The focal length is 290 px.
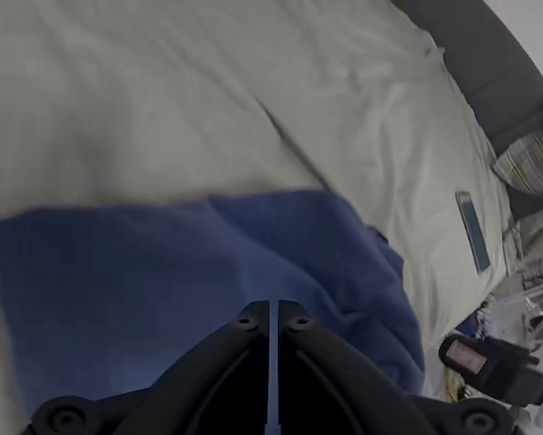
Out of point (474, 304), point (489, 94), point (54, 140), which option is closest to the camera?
point (54, 140)

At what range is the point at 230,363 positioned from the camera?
0.246 ft

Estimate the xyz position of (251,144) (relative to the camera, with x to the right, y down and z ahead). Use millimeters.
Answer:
(-16, -59, 230)

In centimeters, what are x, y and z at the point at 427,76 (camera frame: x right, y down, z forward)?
(39.2, -33.8, 59.4)

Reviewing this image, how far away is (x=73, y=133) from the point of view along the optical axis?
147 mm

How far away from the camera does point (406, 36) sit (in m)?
0.65

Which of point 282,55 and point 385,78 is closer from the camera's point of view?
point 282,55

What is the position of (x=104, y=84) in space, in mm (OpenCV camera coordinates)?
(-117, -89, 165)

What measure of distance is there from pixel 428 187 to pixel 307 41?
28.0 cm

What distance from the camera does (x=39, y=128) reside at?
0.436ft

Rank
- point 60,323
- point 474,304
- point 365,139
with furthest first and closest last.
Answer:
point 474,304 > point 365,139 > point 60,323

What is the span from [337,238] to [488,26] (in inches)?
37.78

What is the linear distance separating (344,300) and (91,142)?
0.20 metres

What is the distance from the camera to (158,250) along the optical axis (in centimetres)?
15.2

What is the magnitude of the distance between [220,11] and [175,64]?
0.11 metres

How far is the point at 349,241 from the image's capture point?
0.21 meters

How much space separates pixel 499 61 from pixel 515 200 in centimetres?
41.9

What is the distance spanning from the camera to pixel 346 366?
0.07 m

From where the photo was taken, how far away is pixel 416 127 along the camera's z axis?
1.456 feet

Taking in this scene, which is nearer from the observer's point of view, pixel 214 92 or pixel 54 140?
pixel 54 140

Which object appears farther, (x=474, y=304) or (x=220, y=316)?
(x=474, y=304)

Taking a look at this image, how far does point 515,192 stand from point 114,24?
901 mm

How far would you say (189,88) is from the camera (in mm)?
207
